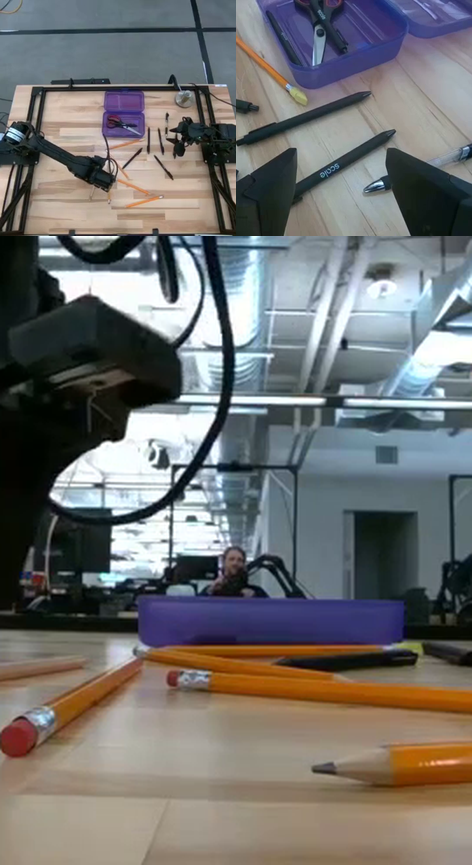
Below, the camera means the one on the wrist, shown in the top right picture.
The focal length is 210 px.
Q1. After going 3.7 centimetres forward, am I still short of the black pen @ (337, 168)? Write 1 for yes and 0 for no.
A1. 1

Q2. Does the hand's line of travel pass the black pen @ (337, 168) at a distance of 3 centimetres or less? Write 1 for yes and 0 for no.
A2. 0

